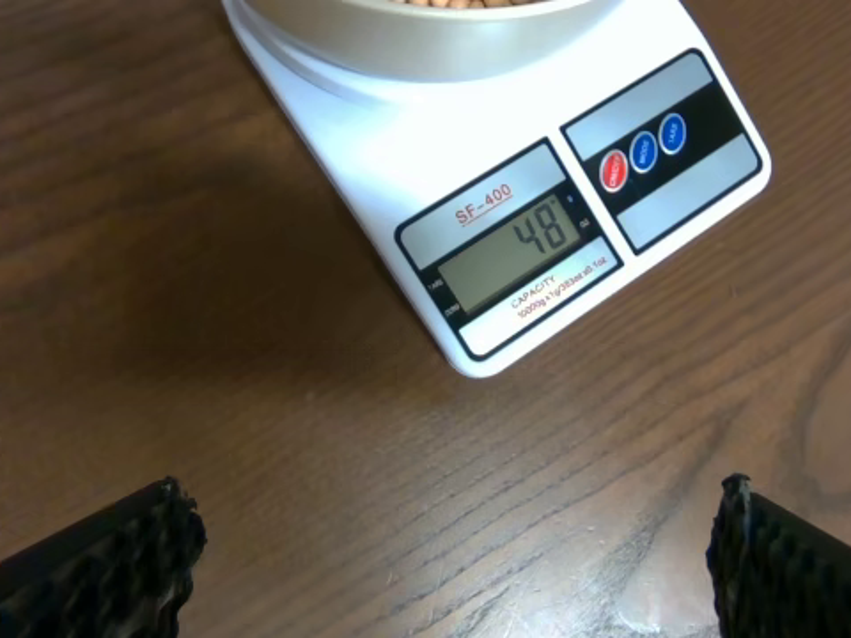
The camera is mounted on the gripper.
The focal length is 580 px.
Q: In the tool frame, what is the left/right and up/down move toward the display at (520, 247)?
A) left by 2.2 cm, up by 0.5 cm
B) right by 2.2 cm, up by 0.5 cm
A: B) right by 2.2 cm, up by 0.5 cm
Q: how to center the jaws on the scale at (529, 179)? left or right, up or down, how much
A) right by 2.5 cm, up by 2.6 cm
B) left by 2.5 cm, down by 2.6 cm
C) left by 2.5 cm, up by 2.6 cm
D) right by 2.5 cm, down by 2.6 cm
A: A) right by 2.5 cm, up by 2.6 cm
Q: Please estimate how far the scale at (529, 179) lies ahead of the gripper tips along its pointing axis.
A) 24.8 cm
B) 13.8 cm
C) 79.9 cm
D) 44.5 cm
A: B) 13.8 cm
